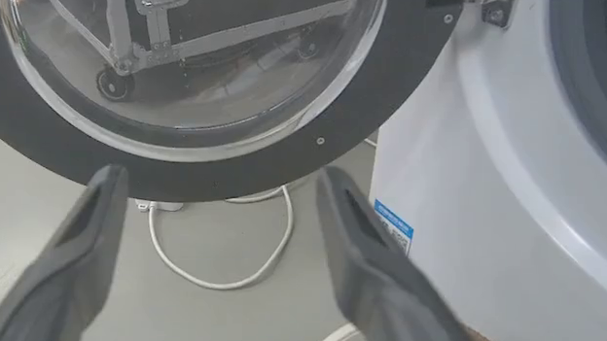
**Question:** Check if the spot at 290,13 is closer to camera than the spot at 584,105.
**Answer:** yes

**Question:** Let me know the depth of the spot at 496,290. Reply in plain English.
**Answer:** It's 55.1 cm away.

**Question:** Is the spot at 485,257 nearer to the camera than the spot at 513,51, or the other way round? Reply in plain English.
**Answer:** The spot at 513,51 is closer to the camera.

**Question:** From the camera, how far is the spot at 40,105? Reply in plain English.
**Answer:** Roughly 37.5 cm.

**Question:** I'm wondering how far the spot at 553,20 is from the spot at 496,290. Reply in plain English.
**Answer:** About 27.9 cm.

